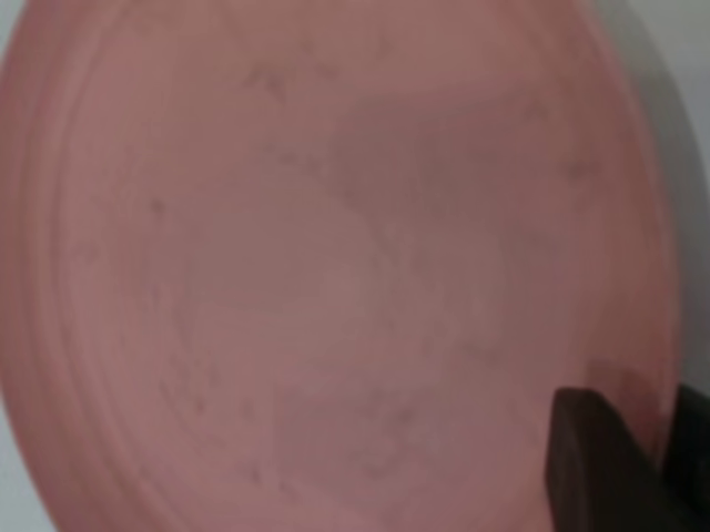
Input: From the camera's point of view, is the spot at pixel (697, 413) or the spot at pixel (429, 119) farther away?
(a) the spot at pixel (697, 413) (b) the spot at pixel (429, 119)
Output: (b)
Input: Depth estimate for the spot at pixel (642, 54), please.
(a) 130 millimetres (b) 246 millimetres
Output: (a)
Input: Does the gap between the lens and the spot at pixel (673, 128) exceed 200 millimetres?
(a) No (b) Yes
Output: (a)
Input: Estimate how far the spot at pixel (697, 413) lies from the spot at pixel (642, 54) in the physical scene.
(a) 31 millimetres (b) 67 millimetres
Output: (b)
